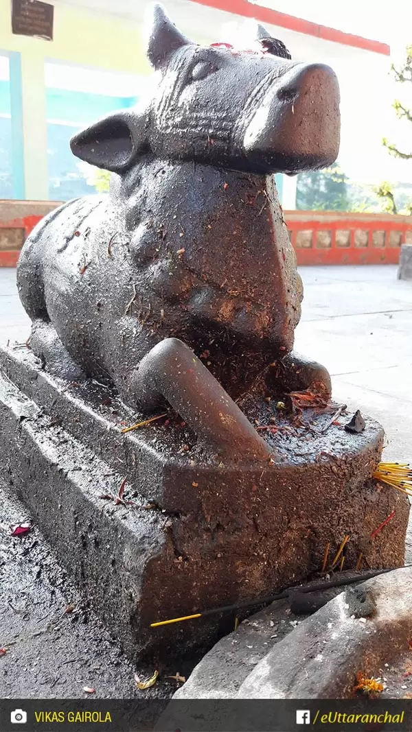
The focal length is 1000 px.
For a two-finger grasp, how wide is the nandi bull statue at (x=186, y=236) in metres?

about 0.278 metres

depth of the nandi bull statue at (x=186, y=236)
In metres, please.

about 1.154 metres

